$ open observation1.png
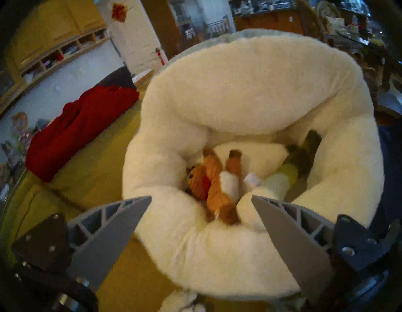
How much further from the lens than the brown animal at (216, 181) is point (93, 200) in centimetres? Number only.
22.7
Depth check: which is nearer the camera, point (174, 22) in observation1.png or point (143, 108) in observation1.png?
point (143, 108) in observation1.png
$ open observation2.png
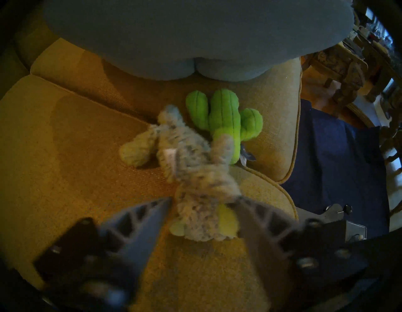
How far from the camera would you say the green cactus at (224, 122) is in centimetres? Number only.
18.0
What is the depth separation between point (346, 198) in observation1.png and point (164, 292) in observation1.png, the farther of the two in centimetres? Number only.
13.3
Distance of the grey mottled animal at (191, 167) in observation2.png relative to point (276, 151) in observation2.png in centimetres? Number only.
18.2
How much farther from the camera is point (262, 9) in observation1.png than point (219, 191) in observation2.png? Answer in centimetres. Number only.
255.3
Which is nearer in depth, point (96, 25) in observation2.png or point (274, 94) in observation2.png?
point (96, 25) in observation2.png
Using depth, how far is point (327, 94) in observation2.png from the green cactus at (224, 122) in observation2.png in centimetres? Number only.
188.9
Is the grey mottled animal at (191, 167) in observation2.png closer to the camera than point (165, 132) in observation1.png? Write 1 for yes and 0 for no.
1
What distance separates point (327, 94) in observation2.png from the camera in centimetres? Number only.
140.1
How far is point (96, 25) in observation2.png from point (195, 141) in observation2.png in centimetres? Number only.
11.7
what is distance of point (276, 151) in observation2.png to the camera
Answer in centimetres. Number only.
23.9
